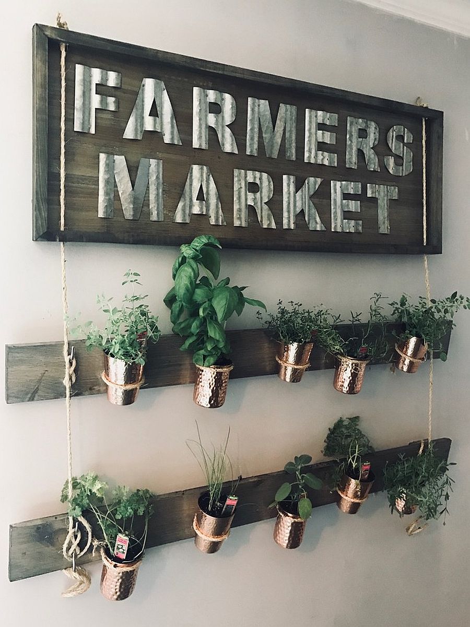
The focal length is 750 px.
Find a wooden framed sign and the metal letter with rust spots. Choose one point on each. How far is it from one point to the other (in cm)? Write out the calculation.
Wooden framed sign: pixel (227, 156), depth: about 162.4 cm
Metal letter with rust spots: pixel (92, 96), depth: about 148.0 cm
Difference in the image plane: about 28.1 cm
Depth difference = 162.4 - 148.0 = 14.4 cm
Straight-line distance = sqrt(difference in the image plane^2 + depth difference^2) = sqrt(28.1^2 + 14.4^2) = 31.6 cm
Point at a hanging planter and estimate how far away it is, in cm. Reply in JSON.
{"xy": [205, 315], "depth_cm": 149.9}
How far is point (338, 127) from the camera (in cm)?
176.5
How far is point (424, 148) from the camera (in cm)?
189.7
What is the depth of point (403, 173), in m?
1.862
